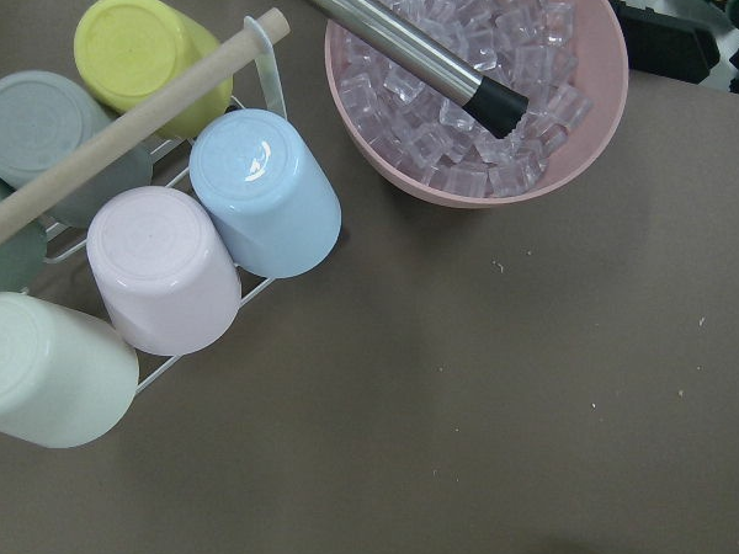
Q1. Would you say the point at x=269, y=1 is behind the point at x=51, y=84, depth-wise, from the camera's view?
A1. yes

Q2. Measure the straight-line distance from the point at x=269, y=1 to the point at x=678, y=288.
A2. 15.8 inches

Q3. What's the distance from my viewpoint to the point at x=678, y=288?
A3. 17.8 inches

